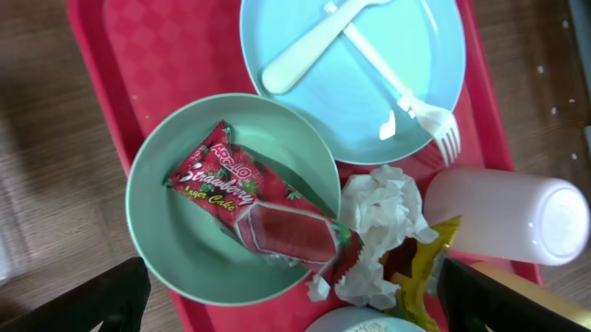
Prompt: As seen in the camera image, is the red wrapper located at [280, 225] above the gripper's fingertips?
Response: Yep.

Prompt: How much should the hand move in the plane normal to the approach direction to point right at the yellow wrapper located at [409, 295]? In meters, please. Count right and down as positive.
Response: 0.081, 0.102

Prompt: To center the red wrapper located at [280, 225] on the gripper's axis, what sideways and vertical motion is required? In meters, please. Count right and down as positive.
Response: -0.008, 0.029

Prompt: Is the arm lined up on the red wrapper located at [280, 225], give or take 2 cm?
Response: Nope.

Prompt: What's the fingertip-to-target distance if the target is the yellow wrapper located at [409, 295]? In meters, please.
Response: 0.153

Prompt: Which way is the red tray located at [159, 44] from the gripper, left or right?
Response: left

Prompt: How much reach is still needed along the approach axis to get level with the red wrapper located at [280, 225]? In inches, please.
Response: 2.5

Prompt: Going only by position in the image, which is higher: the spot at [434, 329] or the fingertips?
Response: The fingertips.

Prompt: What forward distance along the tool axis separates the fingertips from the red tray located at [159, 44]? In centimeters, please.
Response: 14.4

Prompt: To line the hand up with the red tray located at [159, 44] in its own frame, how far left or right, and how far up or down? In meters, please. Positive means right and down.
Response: -0.091, -0.058

